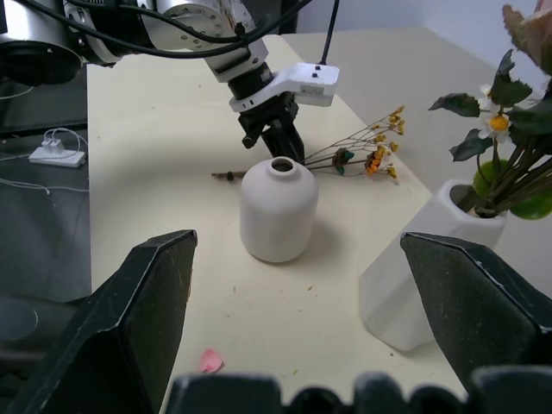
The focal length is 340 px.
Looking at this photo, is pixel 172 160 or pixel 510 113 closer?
pixel 510 113

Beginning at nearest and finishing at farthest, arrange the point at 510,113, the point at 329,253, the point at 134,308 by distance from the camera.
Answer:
1. the point at 134,308
2. the point at 510,113
3. the point at 329,253

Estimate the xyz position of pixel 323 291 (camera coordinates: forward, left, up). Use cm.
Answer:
(31.4, -4.9, -7.8)

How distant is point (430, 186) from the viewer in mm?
433

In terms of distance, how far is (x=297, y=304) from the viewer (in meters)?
0.302

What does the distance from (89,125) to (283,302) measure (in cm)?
35.6

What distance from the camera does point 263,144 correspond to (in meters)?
0.456

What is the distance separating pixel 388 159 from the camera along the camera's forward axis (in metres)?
0.456

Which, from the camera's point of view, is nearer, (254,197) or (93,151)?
(254,197)

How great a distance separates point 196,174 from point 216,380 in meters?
0.371

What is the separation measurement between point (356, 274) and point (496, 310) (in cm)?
27.3

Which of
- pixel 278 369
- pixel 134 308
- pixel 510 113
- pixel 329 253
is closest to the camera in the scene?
pixel 134 308

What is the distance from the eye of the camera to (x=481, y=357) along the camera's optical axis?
68mm

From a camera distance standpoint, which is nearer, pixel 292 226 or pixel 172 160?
pixel 292 226

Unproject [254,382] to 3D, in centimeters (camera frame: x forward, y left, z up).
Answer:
(4.9, 0.2, -2.6)

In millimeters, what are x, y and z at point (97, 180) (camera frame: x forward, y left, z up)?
(382, 196, 30)

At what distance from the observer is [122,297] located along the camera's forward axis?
0.062 metres

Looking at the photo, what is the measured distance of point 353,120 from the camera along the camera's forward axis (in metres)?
0.513

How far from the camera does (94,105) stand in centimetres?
48.8

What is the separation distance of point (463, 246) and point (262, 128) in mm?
318

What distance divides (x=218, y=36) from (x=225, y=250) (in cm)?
19.7

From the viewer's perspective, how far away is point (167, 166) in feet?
1.344

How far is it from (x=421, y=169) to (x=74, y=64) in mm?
413
